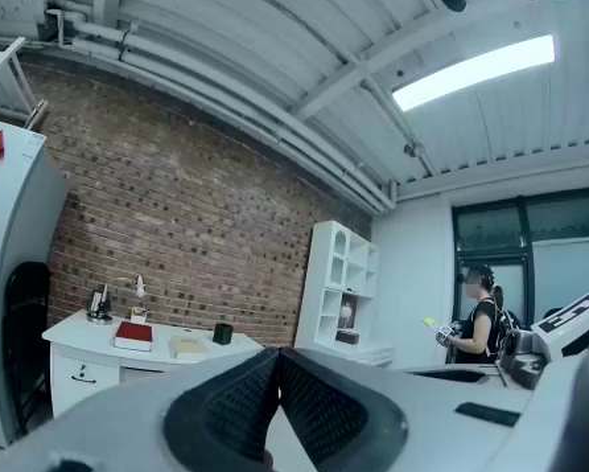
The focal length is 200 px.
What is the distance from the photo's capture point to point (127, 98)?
1.088 metres

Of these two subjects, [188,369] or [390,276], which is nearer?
[188,369]

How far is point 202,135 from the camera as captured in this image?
4.871ft

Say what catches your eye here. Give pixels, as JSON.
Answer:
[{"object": "strip light", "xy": [474, 72]}, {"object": "person", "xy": [477, 324]}]

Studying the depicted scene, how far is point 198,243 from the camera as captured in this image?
4.511ft

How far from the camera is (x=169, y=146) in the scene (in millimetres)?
1301

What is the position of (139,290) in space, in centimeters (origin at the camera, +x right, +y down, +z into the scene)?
(-91.0, 31.0, 94.6)

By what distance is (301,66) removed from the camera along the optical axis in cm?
141.2

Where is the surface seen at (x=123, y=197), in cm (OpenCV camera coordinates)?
(-113.8, -28.1, 106.2)

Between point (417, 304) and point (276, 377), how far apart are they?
258.9 cm

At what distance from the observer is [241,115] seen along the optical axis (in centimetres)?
153.8

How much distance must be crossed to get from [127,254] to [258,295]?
1060 millimetres

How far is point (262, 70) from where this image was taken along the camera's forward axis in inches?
57.83

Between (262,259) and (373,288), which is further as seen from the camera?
(373,288)

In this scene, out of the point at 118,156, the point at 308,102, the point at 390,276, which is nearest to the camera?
the point at 118,156

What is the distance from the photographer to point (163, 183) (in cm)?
125.0

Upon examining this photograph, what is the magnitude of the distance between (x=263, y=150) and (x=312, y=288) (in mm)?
1417

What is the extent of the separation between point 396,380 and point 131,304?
4.932 feet
